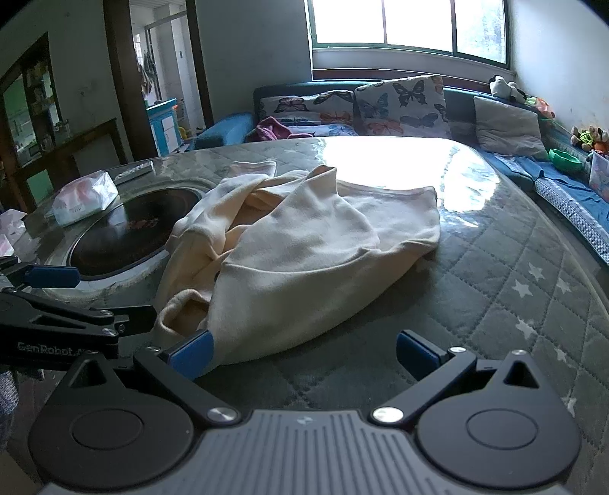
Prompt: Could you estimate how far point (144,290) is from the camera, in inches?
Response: 10 inches

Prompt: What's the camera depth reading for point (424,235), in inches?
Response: 10 inches

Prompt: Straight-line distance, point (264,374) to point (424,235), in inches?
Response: 7 inches

